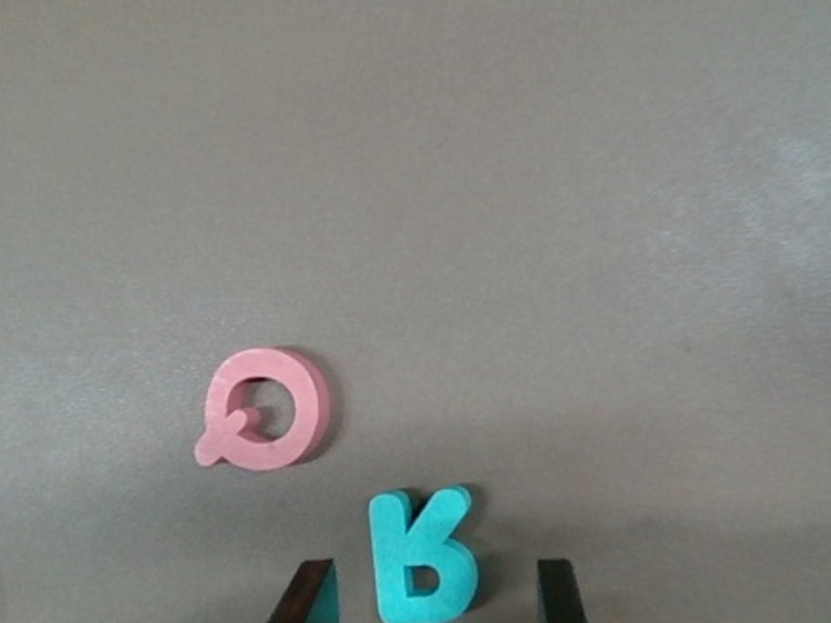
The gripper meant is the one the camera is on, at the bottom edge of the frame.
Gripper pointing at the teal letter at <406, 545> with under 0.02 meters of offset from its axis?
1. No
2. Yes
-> 2.
